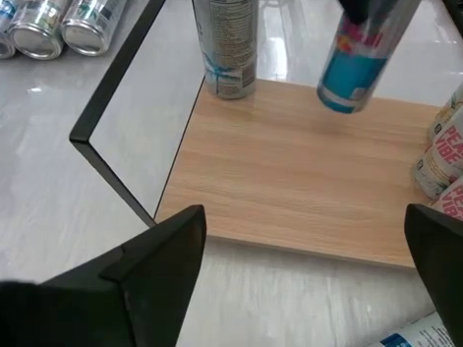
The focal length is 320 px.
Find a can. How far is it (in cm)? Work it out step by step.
Location: (366, 40)
Opposite edges: (336, 31), (388, 58)
Size in the image = √((388 - 336)² + (58 - 31)²) = 59 px
Actual size ≈ 5.0 cm
Depth = focal length · actual size / size in the image = 320 · 5.0 / 59 = 27.1 cm
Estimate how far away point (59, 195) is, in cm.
34.1
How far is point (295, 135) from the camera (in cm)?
34.4
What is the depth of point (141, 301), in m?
0.066
